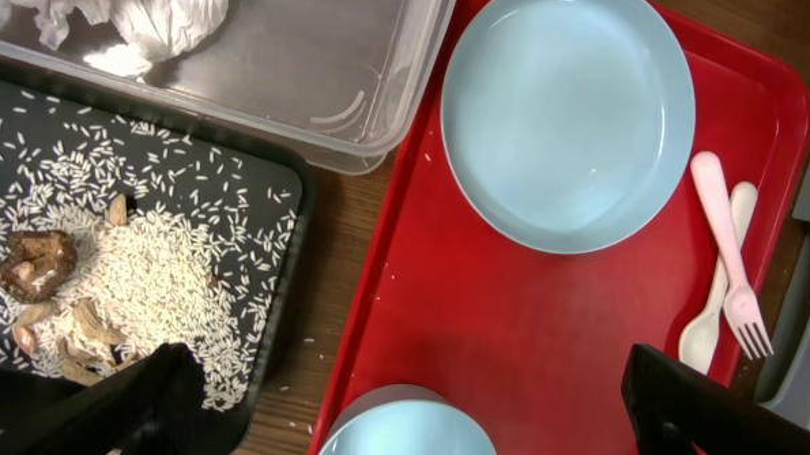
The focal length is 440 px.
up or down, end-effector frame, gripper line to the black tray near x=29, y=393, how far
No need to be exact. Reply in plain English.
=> A correction of 5 in down.
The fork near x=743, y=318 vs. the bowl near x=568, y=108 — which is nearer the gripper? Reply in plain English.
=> The bowl.
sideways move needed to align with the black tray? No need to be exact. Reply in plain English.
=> Probably 9 in to the left.
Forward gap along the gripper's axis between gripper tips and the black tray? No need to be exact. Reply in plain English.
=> 4 in from the fingertips.
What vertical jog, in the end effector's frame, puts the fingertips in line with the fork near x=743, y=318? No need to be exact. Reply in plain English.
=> Move 6 in down.
